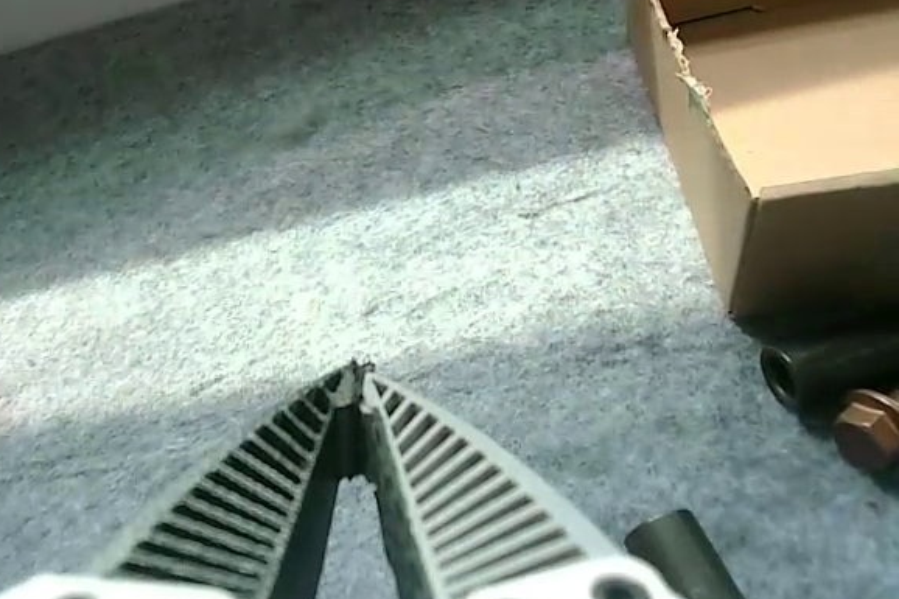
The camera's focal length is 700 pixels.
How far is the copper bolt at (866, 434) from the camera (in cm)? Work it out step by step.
Real size ≈ 2.0 cm
Edges: (866, 389), (866, 470)
Apparent size = 470 - 389 = 81 px
Distance from the camera = focal length · real size / apparent size = 700 · 2.0 / 81 = 17.3 cm
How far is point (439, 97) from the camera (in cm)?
30.9
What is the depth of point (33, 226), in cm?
32.2
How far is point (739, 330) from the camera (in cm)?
20.6
